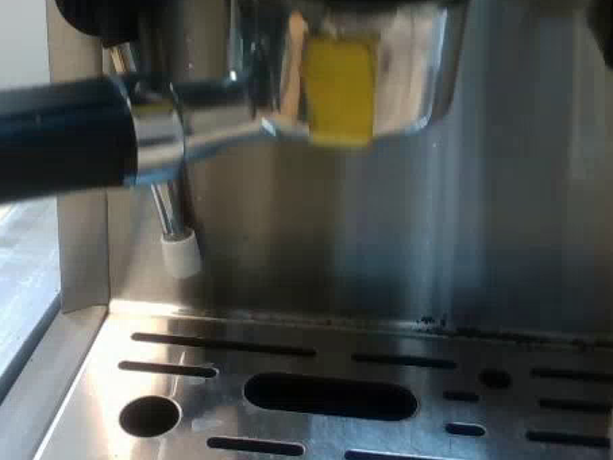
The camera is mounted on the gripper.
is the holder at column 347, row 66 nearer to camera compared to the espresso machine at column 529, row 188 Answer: Yep.
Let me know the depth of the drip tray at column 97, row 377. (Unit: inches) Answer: Around 11 in.
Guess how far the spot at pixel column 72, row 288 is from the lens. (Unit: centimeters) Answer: 31 cm or so.
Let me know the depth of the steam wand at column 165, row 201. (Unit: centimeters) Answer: Maybe 29 cm.
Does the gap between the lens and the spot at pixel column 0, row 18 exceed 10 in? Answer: Yep.
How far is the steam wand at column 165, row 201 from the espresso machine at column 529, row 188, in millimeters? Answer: roughly 125 mm
